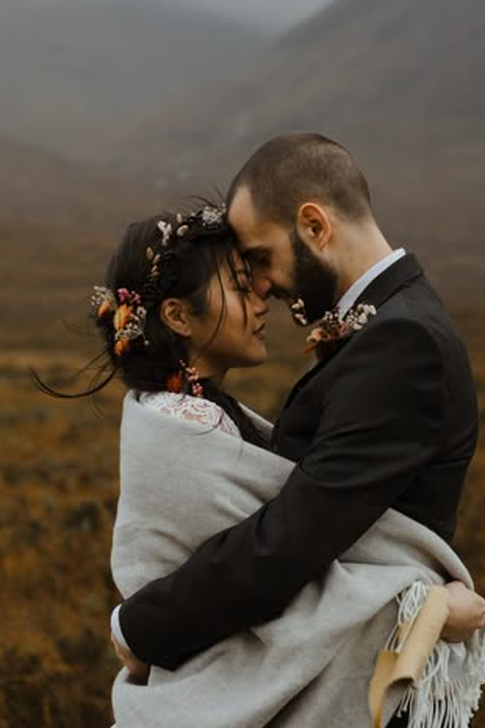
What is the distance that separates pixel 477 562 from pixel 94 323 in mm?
6740

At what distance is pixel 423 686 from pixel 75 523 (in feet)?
24.6

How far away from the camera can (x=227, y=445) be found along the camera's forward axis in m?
1.94

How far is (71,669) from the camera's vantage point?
5.56m

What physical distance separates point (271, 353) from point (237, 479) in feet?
85.9

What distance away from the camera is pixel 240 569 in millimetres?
1774

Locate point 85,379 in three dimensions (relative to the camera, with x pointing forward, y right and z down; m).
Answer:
(21.84, -3.23, 0.32)

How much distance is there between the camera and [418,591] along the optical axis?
1866 millimetres

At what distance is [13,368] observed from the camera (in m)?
22.1

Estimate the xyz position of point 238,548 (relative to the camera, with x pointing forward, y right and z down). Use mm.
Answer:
(1783, -7, 312)

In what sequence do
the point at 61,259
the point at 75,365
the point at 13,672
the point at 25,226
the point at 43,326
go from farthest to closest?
the point at 25,226
the point at 61,259
the point at 43,326
the point at 75,365
the point at 13,672

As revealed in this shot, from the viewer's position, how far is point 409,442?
72.2 inches

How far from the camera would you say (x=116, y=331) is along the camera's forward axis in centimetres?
223

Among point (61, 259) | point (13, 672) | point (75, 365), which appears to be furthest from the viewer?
point (61, 259)

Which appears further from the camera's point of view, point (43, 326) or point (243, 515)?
point (43, 326)

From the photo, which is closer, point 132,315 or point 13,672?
point 132,315

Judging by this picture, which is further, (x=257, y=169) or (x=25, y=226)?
(x=25, y=226)

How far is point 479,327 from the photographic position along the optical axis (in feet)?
132

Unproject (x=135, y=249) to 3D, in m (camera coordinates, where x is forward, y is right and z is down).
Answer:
(2.28, -0.23, -0.24)

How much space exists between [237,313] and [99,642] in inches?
157

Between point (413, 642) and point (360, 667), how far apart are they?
0.39ft

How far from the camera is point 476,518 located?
10.0 meters

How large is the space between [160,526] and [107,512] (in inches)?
295
